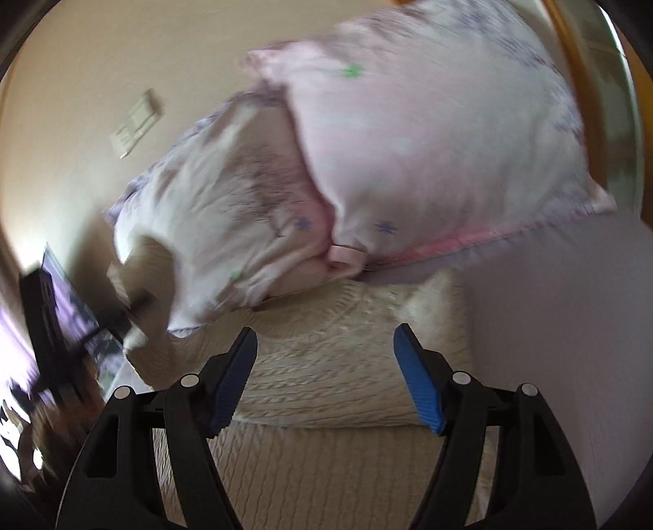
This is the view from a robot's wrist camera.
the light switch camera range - 0.378 metres
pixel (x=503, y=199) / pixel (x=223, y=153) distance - 0.347 metres
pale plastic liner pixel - No pale plastic liner visible
